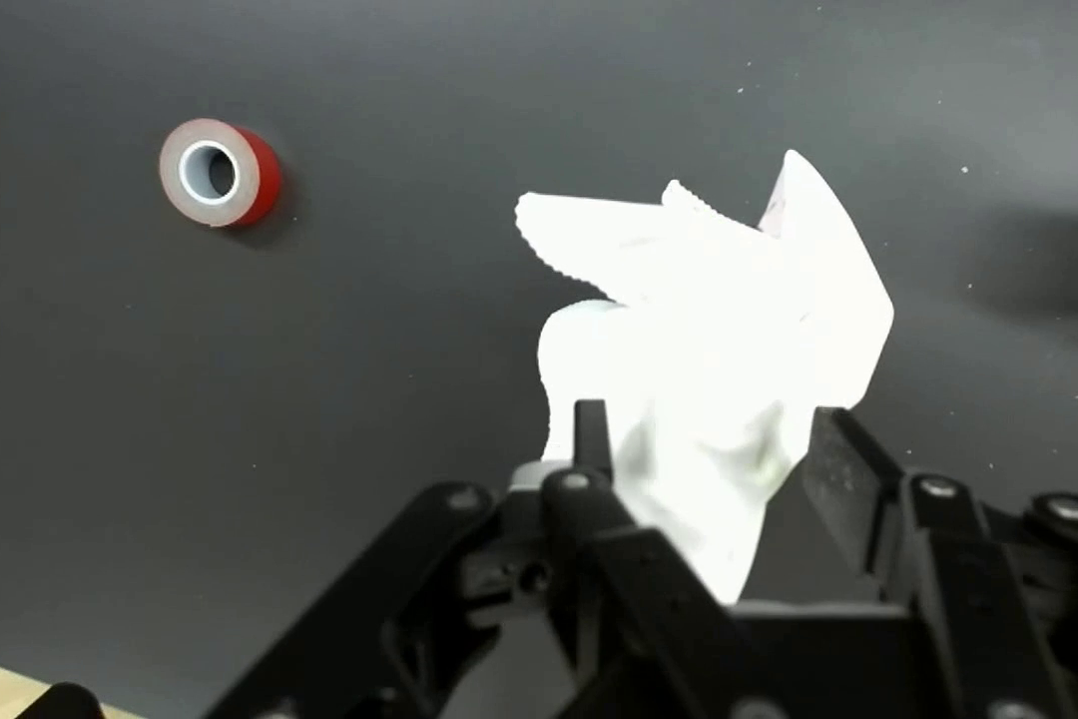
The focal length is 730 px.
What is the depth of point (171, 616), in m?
0.46
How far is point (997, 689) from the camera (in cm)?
7.2
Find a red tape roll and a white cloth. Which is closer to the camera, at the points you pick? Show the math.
Red tape roll: at (205, 141), depth ≈ 36.9 cm
White cloth: at (738, 353), depth ≈ 17.7 cm
Comparison: 17.7 < 36.9
Closer: white cloth
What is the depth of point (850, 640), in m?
0.09
